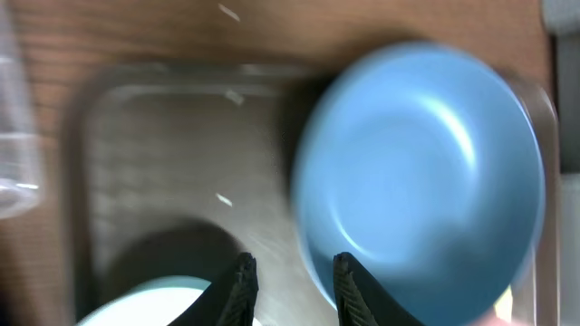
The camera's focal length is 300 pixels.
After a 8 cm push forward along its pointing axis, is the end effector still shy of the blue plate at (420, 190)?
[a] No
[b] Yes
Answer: b
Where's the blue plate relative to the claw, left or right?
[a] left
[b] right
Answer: b
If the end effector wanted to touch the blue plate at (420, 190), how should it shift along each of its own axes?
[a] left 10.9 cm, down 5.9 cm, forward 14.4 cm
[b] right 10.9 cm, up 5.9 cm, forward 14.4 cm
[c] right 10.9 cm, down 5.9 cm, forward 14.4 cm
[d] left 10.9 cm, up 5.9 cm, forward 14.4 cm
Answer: c
